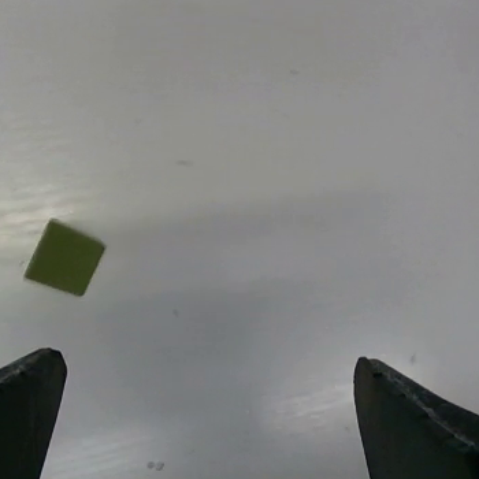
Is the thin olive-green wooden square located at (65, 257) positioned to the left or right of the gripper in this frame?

left

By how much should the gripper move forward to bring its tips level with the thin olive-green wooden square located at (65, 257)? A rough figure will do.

around 4 in

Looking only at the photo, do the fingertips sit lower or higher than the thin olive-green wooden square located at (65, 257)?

lower

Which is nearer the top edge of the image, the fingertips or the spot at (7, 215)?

the spot at (7, 215)

